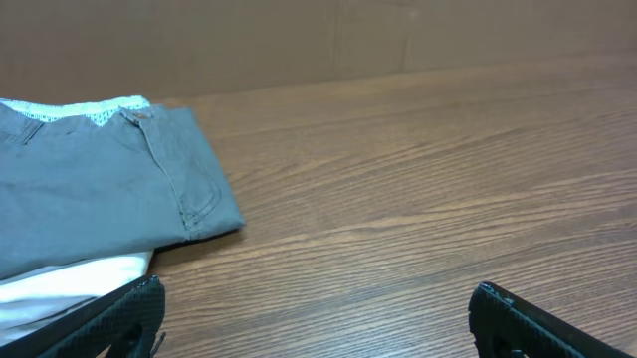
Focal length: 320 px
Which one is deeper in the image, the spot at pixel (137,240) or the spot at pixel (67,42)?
spot at pixel (67,42)
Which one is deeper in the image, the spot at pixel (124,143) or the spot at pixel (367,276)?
spot at pixel (124,143)
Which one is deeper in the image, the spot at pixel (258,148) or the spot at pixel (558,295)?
spot at pixel (258,148)
